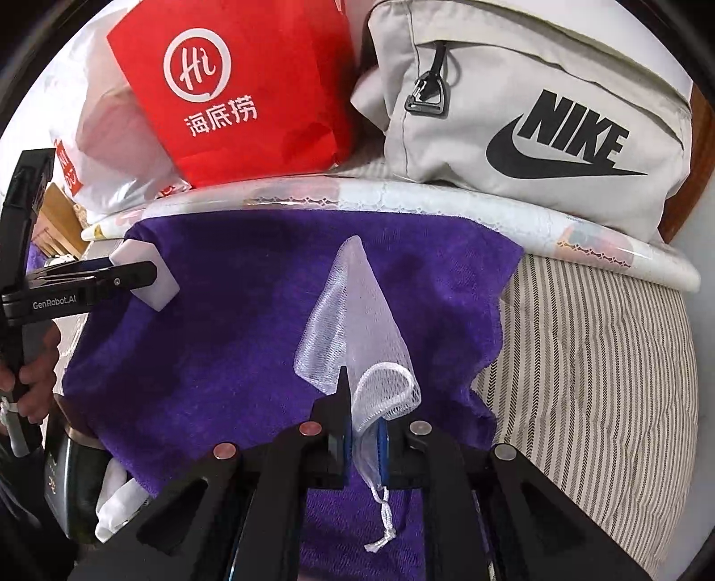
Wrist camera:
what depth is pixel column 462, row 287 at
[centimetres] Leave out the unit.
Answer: 14.3
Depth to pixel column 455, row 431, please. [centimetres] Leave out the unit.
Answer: 10.3
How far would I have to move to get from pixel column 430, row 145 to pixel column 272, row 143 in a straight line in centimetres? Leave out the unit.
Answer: 15.1
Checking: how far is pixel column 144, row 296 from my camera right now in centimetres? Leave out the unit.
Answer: 16.8
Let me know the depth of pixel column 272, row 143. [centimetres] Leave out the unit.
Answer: 22.4
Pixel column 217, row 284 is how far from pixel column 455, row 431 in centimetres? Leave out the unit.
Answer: 20.0
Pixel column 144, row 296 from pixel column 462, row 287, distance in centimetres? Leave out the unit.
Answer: 22.9
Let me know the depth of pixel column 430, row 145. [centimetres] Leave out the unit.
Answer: 17.4
